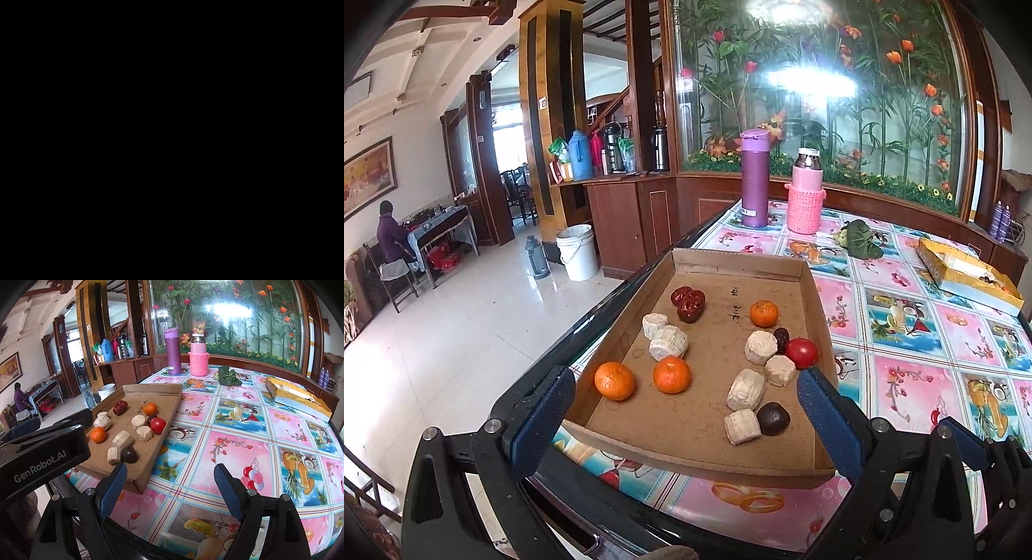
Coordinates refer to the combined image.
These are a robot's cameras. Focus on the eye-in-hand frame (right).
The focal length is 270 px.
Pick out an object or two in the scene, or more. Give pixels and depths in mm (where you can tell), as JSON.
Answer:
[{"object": "dark fruit", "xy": [772, 418], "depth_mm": 178}, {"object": "bright fruit-print cloth", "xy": [915, 344]}, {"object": "seated person", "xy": [389, 235]}]

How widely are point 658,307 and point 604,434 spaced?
179mm

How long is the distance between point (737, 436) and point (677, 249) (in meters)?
0.290

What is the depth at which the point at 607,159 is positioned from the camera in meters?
1.634

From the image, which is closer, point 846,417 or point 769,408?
point 846,417

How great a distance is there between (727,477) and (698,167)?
61.50 inches

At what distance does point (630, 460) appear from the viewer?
17.2 cm

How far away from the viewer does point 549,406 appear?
7.8cm

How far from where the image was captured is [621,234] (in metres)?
1.677

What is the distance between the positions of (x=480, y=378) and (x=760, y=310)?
158.5cm

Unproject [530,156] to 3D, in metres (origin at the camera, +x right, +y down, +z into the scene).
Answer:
(-1.336, -1.137, 1.766)

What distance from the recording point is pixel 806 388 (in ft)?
0.322

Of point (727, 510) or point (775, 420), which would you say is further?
point (775, 420)

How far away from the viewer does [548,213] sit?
1999 millimetres

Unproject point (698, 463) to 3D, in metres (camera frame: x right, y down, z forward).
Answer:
(0.007, 0.106, 0.137)

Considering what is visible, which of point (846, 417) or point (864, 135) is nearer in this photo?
point (846, 417)

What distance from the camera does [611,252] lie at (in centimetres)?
180.3

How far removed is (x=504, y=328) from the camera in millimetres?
1486
